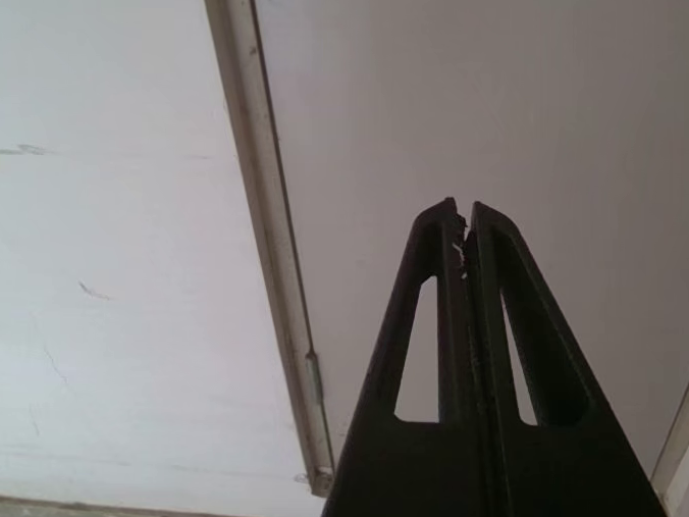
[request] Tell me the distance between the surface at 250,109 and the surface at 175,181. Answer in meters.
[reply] 0.115
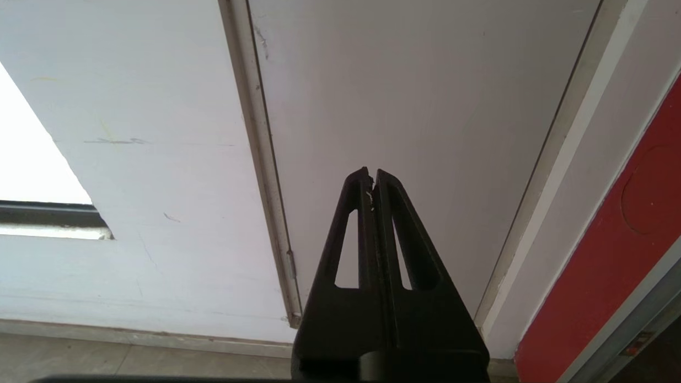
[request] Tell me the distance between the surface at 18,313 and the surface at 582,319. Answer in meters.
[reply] 1.585
